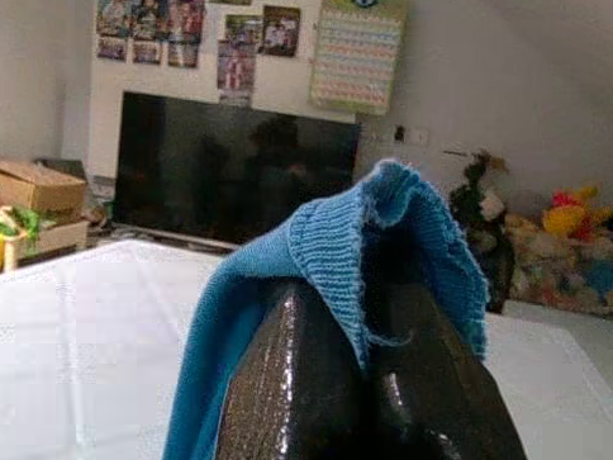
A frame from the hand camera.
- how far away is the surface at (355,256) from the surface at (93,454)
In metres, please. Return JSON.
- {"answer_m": 0.337}
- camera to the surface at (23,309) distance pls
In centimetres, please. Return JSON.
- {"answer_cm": 54.0}
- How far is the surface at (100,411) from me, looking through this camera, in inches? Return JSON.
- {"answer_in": 15.2}
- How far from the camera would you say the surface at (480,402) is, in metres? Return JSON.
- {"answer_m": 0.061}
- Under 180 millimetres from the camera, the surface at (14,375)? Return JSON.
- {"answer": false}
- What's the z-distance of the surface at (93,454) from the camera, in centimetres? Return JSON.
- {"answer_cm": 33.5}
